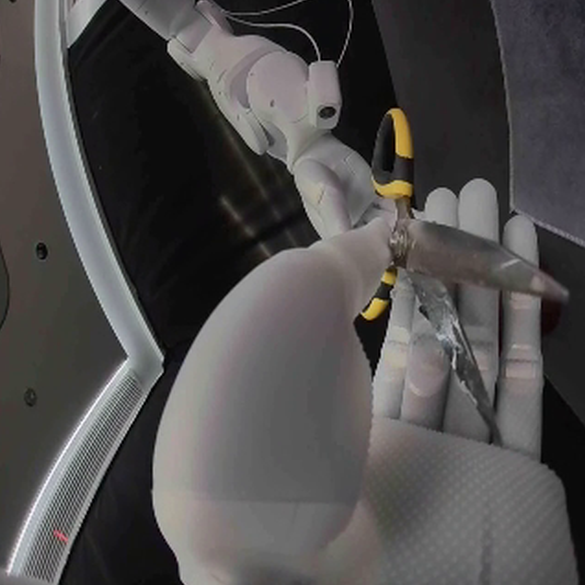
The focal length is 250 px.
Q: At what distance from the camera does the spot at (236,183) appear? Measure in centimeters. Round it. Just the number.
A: 131
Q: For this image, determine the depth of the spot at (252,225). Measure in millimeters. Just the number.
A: 1398
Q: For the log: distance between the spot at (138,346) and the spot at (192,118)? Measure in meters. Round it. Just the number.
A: 1.14
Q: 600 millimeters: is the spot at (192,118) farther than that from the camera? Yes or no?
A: Yes
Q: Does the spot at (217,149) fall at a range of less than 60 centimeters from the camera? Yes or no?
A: No
